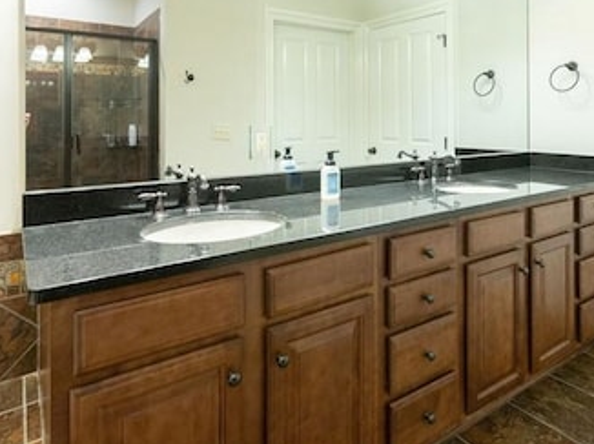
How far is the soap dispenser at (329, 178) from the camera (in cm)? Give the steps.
Edges: (330, 150), (330, 200)
True size ≈ 20.1 cm
Size in the image = 200 − 150 = 50 px
Focal length ≈ 450 px
Depth = focal length × true size ÷ size in the image = 450 × 20.1 ÷ 50 = 180.9 cm
